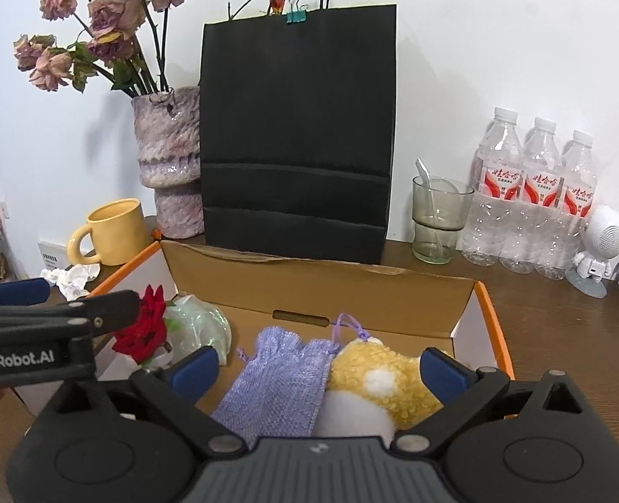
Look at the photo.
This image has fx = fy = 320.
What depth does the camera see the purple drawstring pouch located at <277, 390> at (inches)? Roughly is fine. 7
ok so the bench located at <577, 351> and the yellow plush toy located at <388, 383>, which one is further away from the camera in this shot bench
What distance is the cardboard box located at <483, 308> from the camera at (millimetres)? 227
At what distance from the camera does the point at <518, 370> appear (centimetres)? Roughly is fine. 25
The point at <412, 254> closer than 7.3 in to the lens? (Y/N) N
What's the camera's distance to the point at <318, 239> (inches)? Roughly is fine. 16
